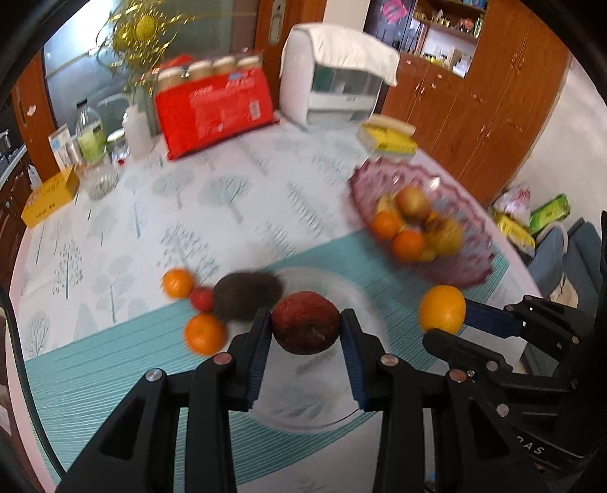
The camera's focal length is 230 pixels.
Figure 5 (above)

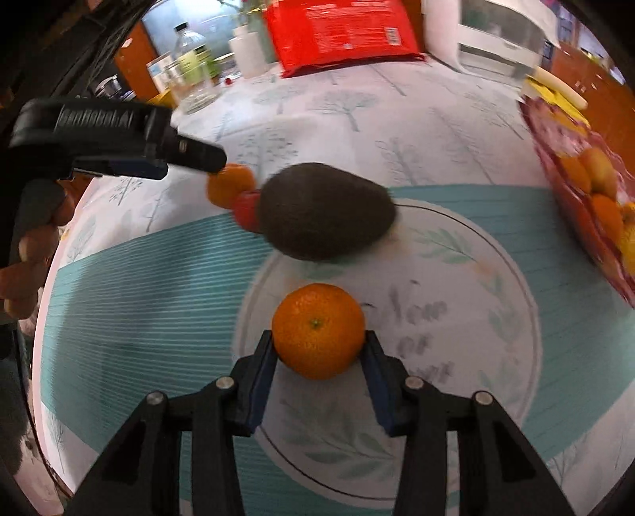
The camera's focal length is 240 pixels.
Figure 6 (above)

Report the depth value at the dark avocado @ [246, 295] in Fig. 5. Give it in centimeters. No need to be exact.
Estimated at 23 centimetres.

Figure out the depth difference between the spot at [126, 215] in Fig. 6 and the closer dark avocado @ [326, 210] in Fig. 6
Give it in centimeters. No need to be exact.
About 11 centimetres further away.

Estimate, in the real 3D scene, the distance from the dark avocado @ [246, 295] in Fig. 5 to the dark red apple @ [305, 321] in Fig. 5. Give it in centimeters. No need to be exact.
approx 13 centimetres

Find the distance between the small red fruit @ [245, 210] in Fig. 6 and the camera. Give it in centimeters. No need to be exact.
15 centimetres from the camera.

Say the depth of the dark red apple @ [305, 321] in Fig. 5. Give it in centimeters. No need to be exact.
About 11 centimetres.

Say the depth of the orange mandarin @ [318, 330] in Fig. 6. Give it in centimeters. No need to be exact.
About 10 centimetres from the camera.

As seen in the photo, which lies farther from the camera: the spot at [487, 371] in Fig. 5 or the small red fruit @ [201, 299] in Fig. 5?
The small red fruit @ [201, 299] in Fig. 5, by depth.

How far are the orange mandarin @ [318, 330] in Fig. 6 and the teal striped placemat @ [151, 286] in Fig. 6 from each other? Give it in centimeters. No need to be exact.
16 centimetres

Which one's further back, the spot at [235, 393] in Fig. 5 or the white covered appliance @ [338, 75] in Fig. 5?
I'd go with the white covered appliance @ [338, 75] in Fig. 5.

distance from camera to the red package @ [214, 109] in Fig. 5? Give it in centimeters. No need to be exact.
It's 40 centimetres away.

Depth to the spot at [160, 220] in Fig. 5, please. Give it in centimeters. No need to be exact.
33 centimetres from the camera.

